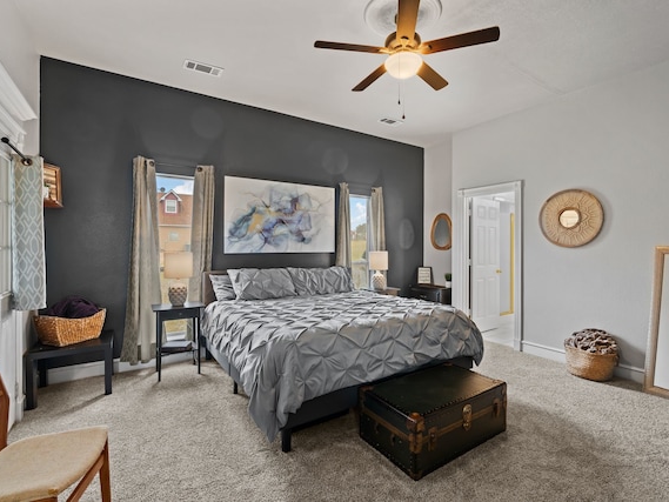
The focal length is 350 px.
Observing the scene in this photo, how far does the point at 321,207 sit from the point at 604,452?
13.4ft

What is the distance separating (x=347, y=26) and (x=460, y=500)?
11.1ft

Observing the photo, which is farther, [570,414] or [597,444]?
[570,414]

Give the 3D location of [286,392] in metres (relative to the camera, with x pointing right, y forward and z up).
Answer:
(-0.30, 2.25, -0.89)

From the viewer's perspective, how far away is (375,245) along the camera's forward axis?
5800 millimetres

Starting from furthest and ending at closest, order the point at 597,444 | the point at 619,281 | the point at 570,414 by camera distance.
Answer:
the point at 619,281 → the point at 570,414 → the point at 597,444

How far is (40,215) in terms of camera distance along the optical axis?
9.31 ft

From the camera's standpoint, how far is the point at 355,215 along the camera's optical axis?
231 inches

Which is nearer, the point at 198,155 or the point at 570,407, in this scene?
the point at 570,407

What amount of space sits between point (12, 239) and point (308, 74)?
2974 millimetres

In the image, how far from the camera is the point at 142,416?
291cm

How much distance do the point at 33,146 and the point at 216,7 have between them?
2231 millimetres

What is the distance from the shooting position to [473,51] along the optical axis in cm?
322

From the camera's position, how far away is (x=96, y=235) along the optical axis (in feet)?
12.7

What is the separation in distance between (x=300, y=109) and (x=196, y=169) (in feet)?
5.18

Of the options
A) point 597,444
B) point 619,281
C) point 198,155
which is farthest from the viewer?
point 198,155

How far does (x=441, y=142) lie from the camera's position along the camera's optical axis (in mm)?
6184

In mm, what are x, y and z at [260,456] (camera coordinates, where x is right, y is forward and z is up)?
(-474, 2316, -1330)

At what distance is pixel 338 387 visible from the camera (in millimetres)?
2437

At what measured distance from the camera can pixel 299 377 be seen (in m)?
2.32

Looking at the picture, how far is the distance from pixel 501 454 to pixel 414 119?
4.25 meters

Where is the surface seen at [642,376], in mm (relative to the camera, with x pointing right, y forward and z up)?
(3141, 3476, -1279)
